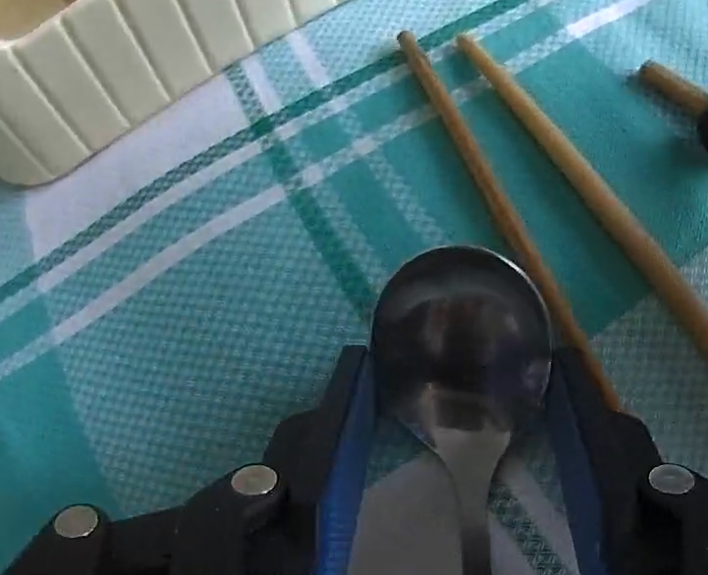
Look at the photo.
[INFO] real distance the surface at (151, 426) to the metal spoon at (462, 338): 3 in
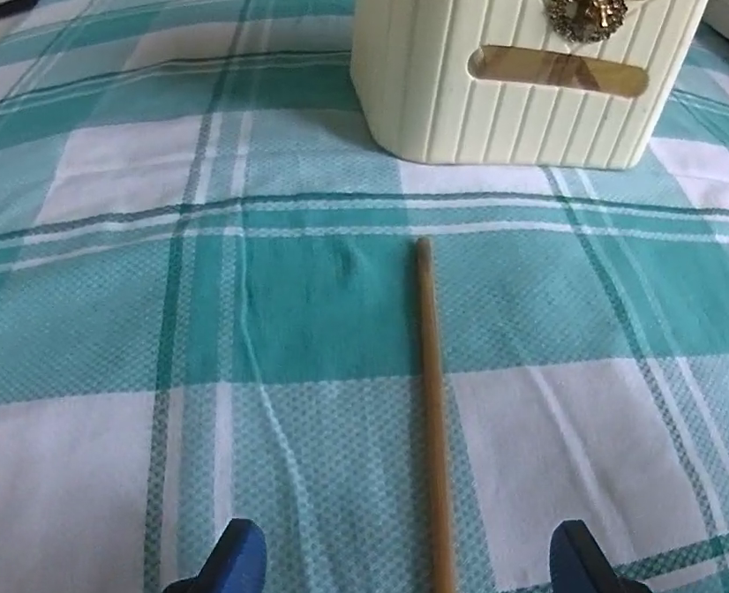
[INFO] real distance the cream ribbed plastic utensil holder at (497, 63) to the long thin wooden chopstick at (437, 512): 8 in
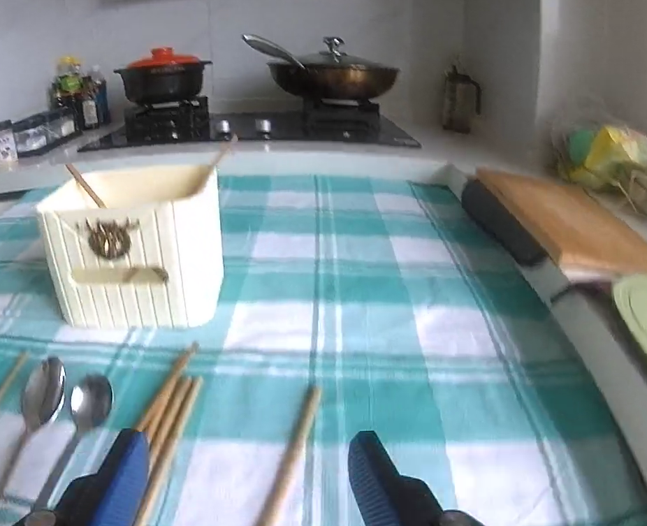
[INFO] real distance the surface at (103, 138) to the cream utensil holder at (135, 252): 31 in
